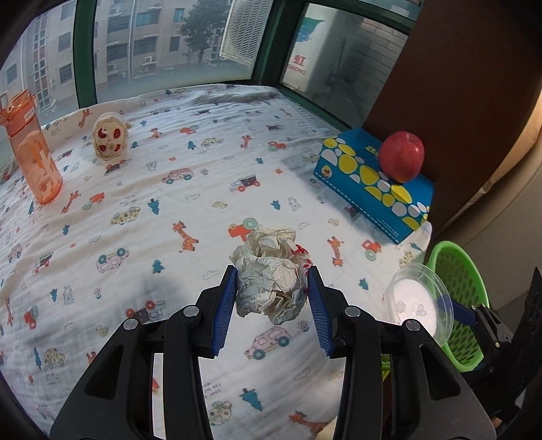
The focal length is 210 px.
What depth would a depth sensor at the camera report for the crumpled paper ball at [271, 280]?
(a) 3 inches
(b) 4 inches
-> (b) 4 inches
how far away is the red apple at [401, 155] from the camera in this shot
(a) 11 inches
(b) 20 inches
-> (a) 11 inches
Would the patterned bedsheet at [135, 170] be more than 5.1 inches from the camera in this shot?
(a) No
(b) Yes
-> (b) Yes
